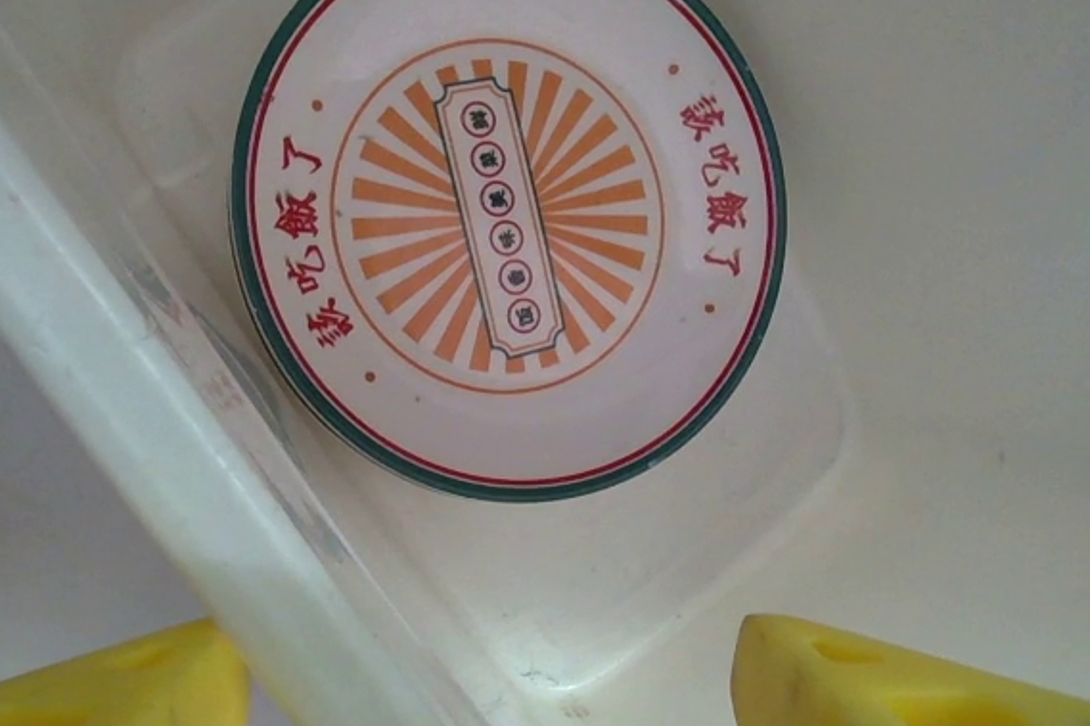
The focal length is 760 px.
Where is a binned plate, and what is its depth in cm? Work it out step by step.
Position in the image: (508, 194)
Opposite edges: (232, 208), (782, 208)
Span in the image = 782 - 232 = 550 px
Physical span ≈ 18.0 cm
Depth = focal length · physical span / span in the image = 760 · 18.0 / 550 = 24.9 cm
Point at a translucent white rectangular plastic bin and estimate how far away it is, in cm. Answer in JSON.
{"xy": [497, 667], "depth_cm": 27.8}
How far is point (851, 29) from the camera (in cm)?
23.4
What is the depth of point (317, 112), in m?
0.219
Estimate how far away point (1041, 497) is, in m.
0.246
